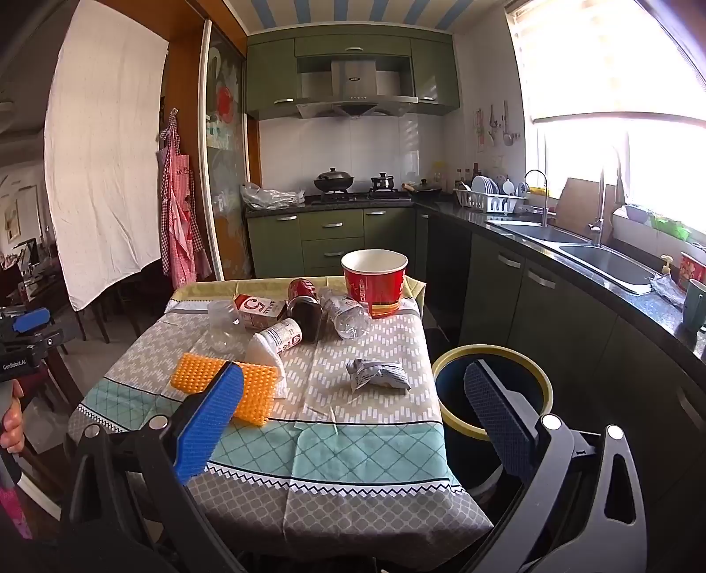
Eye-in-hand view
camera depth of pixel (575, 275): 52cm
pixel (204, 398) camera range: 8cm
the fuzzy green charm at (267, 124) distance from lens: no fuzzy green charm in this image
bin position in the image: (493, 352)
